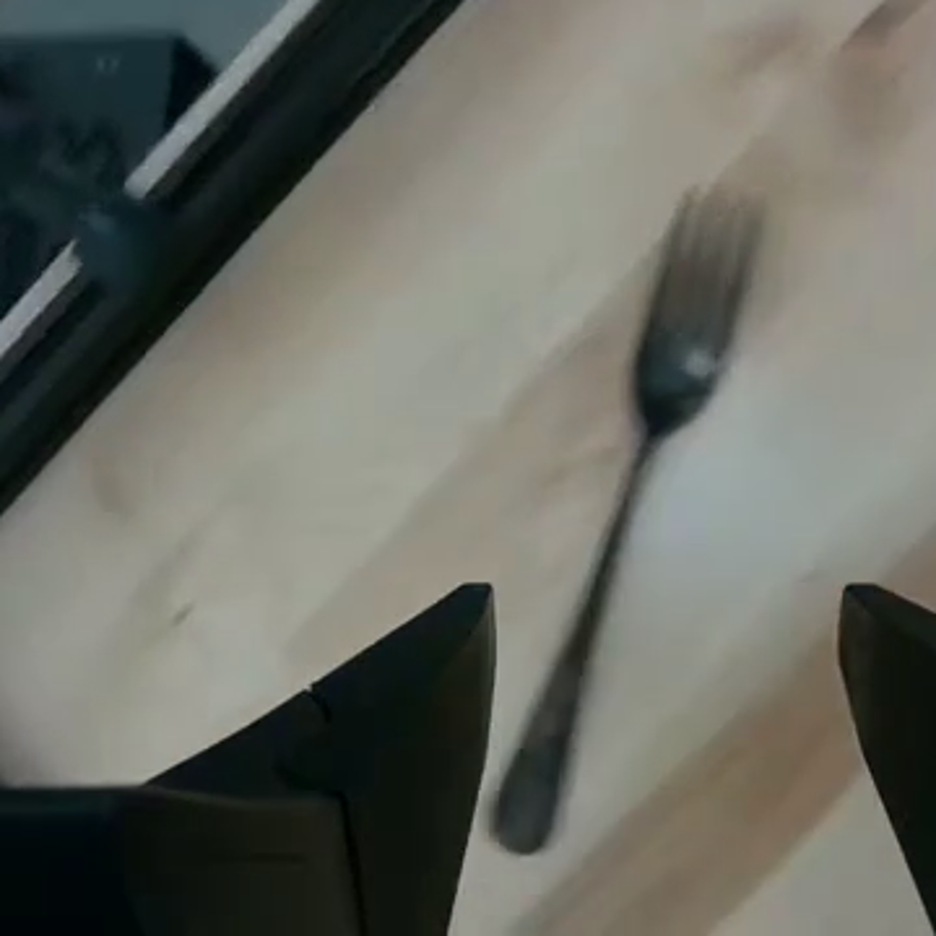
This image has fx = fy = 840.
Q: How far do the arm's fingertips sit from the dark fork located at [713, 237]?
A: Approximately 0.14 m.
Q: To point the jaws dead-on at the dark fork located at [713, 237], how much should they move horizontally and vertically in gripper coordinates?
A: 0.02 m right, 0.04 m up.
